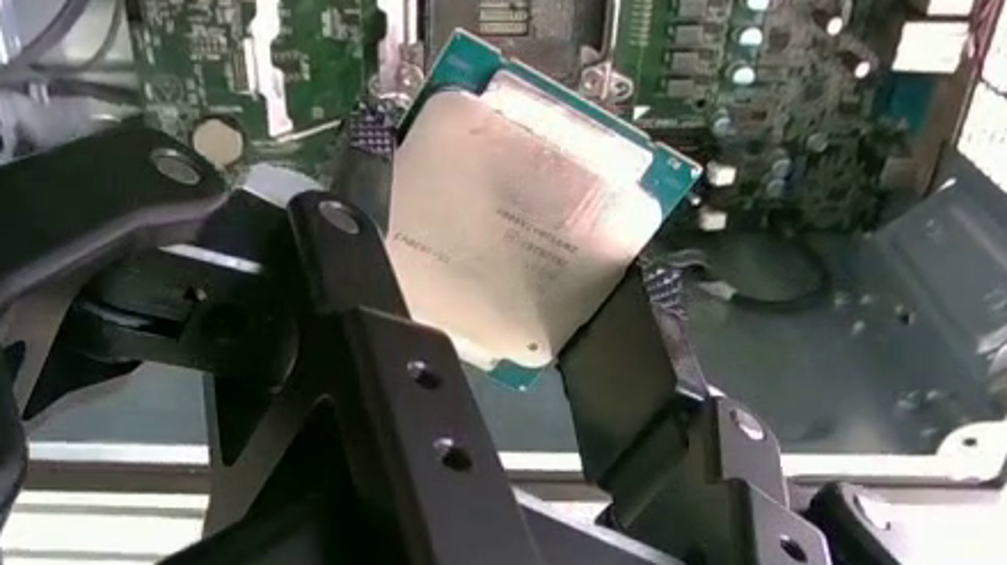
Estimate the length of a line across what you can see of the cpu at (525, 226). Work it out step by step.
Physical size: about 4.3 cm
Edges: (395, 145), (616, 284)
Size in the image = sqrt((616 - 395)^2 + (284 - 145)^2) = 261 px
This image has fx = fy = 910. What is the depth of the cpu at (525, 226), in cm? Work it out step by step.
Distance from the camera = focal length * physical size / size in the image = 910 * 4.3 / 261 = 15.0 cm
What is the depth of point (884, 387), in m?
0.294
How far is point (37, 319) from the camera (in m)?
0.085
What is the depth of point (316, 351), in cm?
9.2
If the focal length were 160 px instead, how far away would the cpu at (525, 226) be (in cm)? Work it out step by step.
Distance from the camera = focal length * physical size / size in the image = 160 * 4.3 / 261 = 2.6 cm
